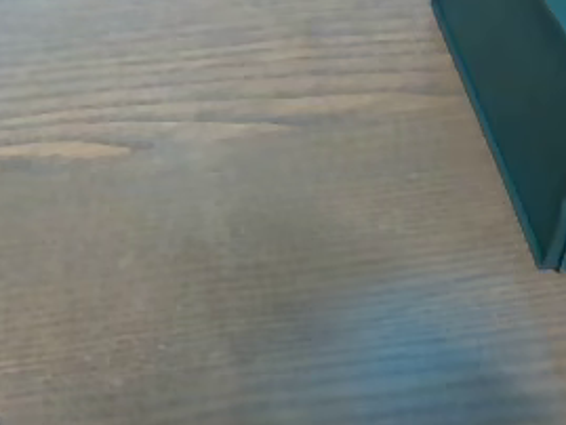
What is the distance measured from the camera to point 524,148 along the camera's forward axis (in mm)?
255

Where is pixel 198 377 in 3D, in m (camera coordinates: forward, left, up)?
(0.237, 0.029, -0.057)

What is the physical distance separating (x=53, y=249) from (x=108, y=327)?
0.047 m

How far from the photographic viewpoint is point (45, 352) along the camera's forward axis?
0.817ft

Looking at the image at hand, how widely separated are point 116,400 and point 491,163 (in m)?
0.179

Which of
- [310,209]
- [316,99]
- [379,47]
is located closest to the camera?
[310,209]

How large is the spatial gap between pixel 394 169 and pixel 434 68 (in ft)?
0.240

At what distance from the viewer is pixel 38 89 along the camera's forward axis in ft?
1.140

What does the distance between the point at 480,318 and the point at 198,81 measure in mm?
183

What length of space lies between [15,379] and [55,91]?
159 mm

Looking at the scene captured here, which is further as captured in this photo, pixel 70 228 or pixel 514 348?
pixel 70 228

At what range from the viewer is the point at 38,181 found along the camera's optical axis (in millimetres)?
305

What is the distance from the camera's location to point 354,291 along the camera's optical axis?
0.837 feet

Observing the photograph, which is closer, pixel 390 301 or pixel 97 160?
pixel 390 301

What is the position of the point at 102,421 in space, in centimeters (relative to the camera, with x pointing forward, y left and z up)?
(23.0, 6.0, -7.0)

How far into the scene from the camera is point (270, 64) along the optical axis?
34.8 centimetres

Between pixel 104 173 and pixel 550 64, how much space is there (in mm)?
190

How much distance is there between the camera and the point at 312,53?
0.351m

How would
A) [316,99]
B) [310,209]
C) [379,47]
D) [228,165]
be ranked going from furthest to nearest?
[379,47], [316,99], [228,165], [310,209]

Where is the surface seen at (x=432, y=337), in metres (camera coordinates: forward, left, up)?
(0.240, -0.053, -0.044)

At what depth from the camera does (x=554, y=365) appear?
229mm

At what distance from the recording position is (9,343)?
0.253 meters

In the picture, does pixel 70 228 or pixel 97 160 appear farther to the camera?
pixel 97 160
